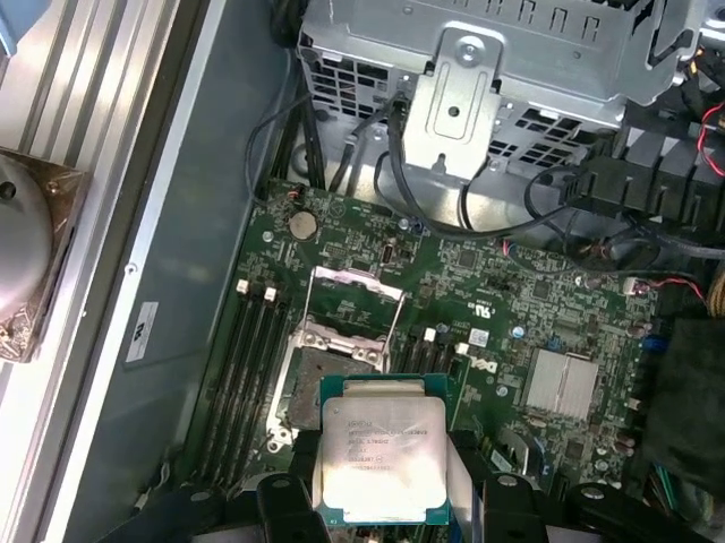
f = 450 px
In this photo, of the surface at (645, 295) and the surface at (91, 415), the one closer to the camera is the surface at (91, 415).
Relative to the camera, the surface at (148, 479) sits at a depth of 0.289 metres.
The estimated depth of the surface at (264, 83) from the camera is 0.294 metres.
The surface at (593, 463) has a depth from the camera of 0.320 metres.
The camera is separated from the surface at (452, 171) by 0.252 metres.
The surface at (693, 197) appears at a camera distance of 0.257 metres.
In the real scene, the surface at (264, 83) and the surface at (91, 415) are separated by 0.221 metres, point to point.
Measured point to point, the surface at (593, 463) and the surface at (148, 479) are 0.306 metres apart.
